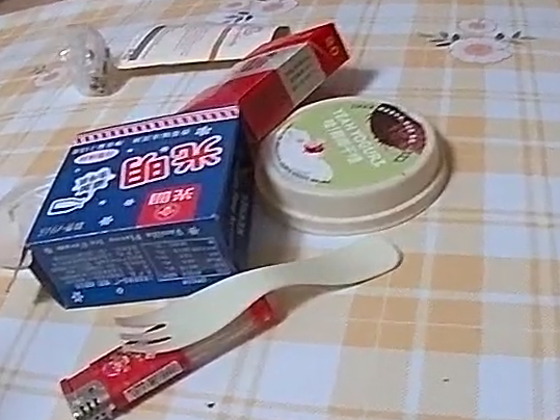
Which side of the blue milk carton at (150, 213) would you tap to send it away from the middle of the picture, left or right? Right.
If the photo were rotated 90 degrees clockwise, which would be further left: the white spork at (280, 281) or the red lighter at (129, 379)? The red lighter.
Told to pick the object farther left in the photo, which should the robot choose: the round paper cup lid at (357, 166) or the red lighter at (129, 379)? The red lighter.
